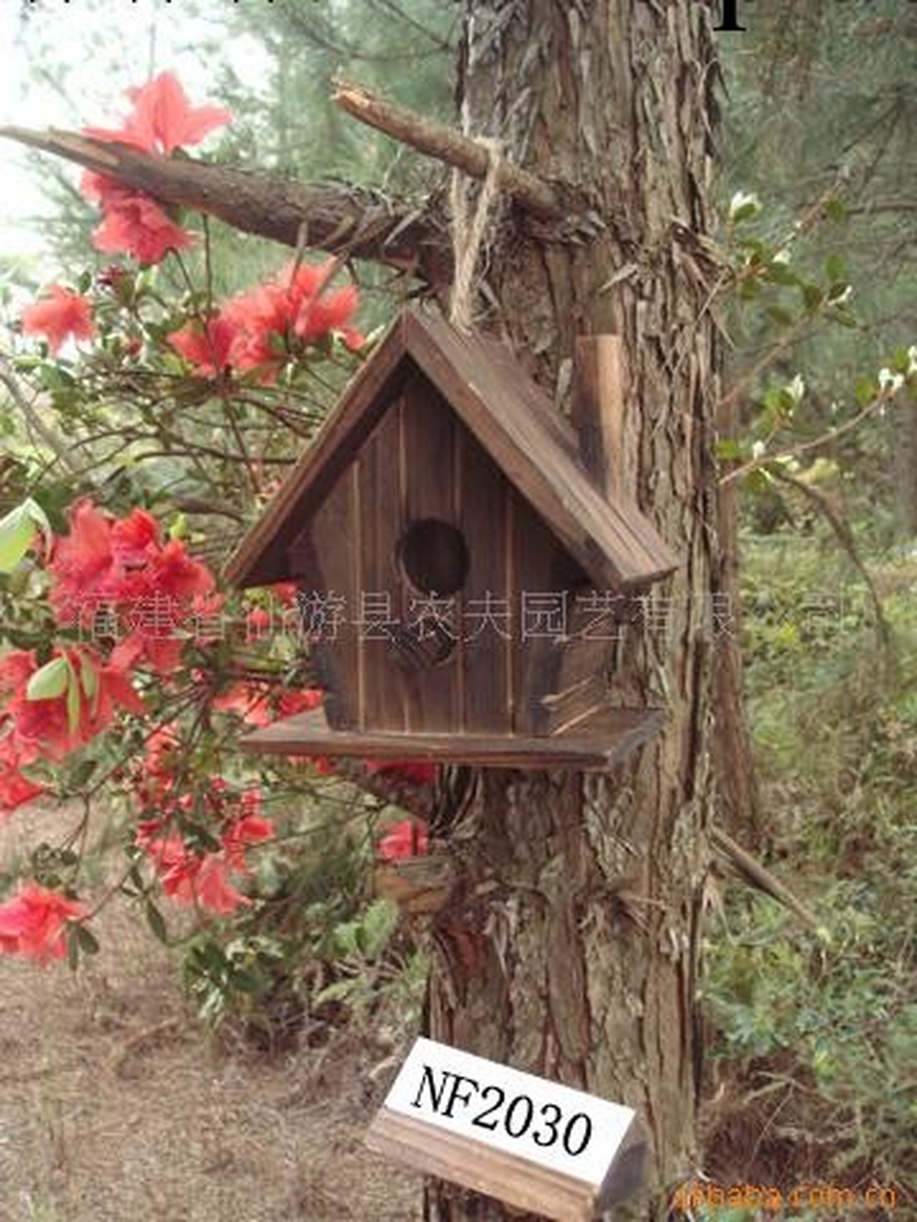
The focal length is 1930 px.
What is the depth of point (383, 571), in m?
0.925
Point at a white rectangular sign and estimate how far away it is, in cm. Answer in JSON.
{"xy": [510, 1111], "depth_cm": 94.7}
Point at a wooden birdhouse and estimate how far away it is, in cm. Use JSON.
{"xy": [457, 566], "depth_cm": 93.3}
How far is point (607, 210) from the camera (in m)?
0.957
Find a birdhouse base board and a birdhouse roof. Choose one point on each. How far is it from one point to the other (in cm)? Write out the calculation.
Birdhouse base board: at (469, 749), depth ≈ 88.8 cm
Birdhouse roof: at (503, 439), depth ≈ 85.7 cm
Difference across the image ≈ 14.1 cm
Depth difference = 88.8 - 85.7 = 3.1 cm
Straight-line distance = sqrt(difference across the image^2 + depth difference^2) = sqrt(14.1^2 + 3.1^2) = 14.4 cm
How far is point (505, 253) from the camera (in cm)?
96.2
